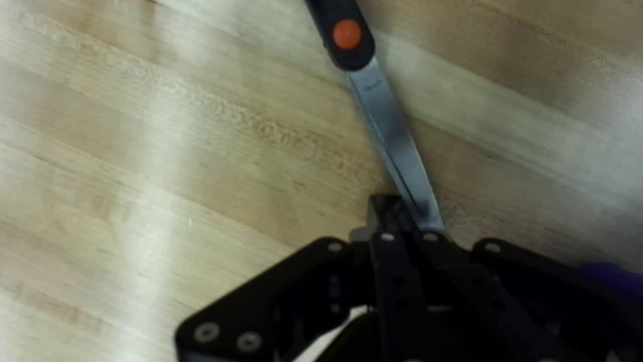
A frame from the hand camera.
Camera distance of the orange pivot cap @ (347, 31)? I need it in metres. 0.145 m
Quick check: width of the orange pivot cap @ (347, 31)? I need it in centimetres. 1.1 cm
